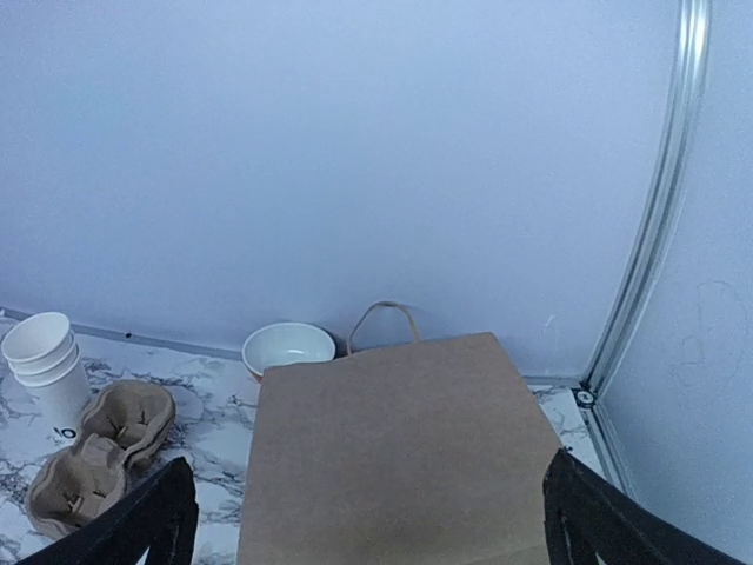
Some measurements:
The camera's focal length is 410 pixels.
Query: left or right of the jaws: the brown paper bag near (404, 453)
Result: right
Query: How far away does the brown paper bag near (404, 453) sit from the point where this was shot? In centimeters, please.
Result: around 30 cm
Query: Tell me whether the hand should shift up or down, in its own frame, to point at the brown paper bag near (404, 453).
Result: down
